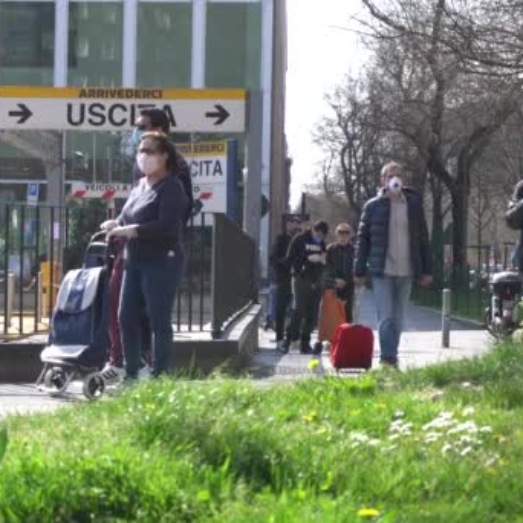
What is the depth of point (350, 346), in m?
10.242
